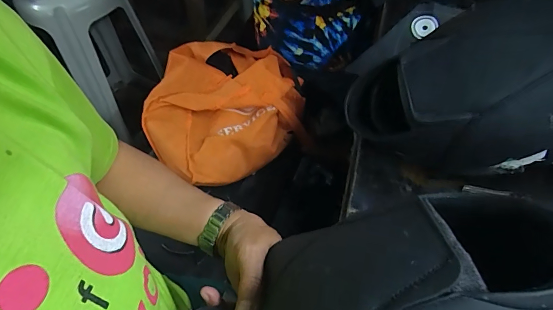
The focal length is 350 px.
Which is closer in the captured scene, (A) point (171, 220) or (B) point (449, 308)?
(B) point (449, 308)

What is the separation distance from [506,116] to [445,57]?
0.079m

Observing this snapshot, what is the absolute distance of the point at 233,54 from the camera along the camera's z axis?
0.792m

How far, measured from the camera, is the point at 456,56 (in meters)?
0.344

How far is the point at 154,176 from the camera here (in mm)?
380

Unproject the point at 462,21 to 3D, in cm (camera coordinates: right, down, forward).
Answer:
(19.3, -13.8, 36.5)

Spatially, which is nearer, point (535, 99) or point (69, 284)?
point (69, 284)

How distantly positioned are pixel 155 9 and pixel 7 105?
196.0 centimetres

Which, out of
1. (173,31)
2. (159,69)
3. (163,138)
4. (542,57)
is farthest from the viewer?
(173,31)

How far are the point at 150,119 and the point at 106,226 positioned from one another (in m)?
0.486

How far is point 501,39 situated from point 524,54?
24 mm

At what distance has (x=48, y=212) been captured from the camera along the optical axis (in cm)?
18.3

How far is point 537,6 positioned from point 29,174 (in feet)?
1.387

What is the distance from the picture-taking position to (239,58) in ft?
2.609

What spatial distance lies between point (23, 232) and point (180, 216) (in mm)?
198

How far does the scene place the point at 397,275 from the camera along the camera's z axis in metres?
0.191

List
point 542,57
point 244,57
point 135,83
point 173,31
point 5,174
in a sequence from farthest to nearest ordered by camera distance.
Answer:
point 173,31 > point 135,83 > point 244,57 > point 542,57 > point 5,174

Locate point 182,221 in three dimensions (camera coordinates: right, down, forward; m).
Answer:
(-0.096, 0.068, 0.361)

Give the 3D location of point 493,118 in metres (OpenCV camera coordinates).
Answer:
(0.202, -0.034, 0.328)

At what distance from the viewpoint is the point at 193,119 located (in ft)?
2.282

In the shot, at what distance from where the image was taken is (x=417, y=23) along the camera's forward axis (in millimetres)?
528

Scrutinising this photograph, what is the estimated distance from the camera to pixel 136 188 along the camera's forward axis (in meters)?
0.363
